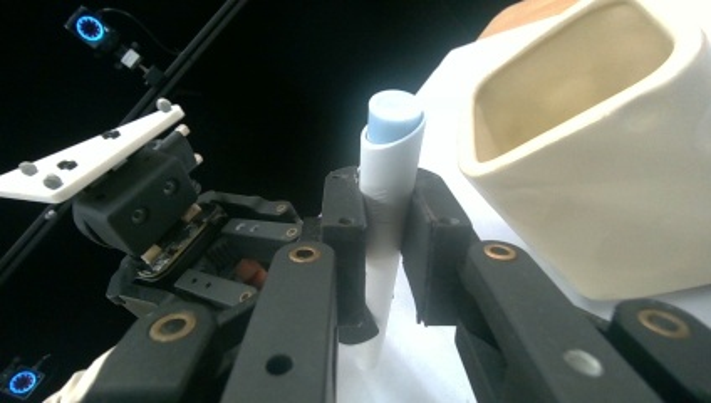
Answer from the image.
Is point (347, 235) nearer the camera than point (560, 17) is?
Answer: Yes.
Give me the depth of point (408, 148).
Answer: 83 millimetres.
How far is point (148, 254) away from point (347, 235)?
Answer: 135 millimetres.
Estimate the camera's range to point (436, 306).
Answer: 86 millimetres.
Is point (148, 254) nearer the camera than point (302, 175), or is it the reverse?
Answer: Point (148, 254).
In the actual world, point (151, 202) is how far from point (560, 17)?
Answer: 203 millimetres.
